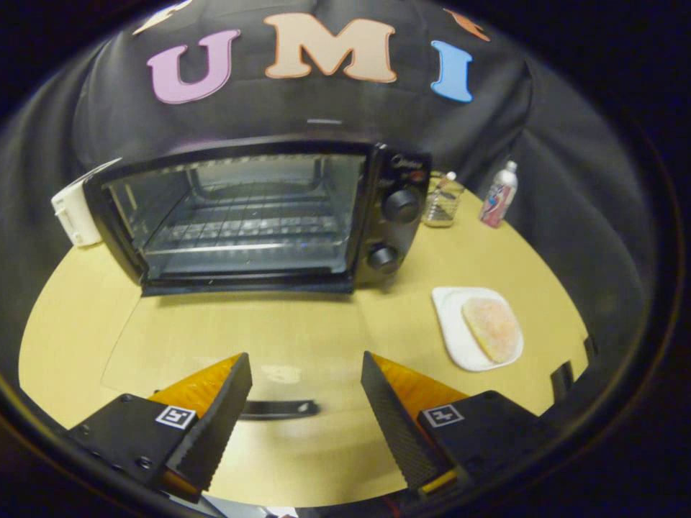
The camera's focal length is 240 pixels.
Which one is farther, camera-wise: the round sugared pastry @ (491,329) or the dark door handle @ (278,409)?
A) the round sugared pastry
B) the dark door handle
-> A
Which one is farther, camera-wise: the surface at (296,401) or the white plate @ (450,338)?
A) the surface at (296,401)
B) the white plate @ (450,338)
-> B
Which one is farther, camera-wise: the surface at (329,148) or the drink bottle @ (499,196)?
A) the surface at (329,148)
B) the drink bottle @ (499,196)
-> B
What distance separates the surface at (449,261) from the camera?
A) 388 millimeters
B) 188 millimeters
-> A
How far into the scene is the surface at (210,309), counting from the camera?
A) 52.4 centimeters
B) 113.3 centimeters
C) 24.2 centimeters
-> C
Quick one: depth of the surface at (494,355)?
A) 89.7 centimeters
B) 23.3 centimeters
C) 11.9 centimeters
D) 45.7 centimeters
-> B
